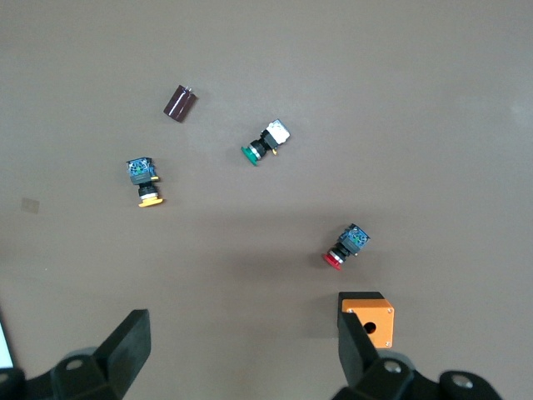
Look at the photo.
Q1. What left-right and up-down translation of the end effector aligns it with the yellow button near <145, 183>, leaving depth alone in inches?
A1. 7.4 inches left, 1.8 inches up.

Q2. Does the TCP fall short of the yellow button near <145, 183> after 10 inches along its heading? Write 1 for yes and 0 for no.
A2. 1

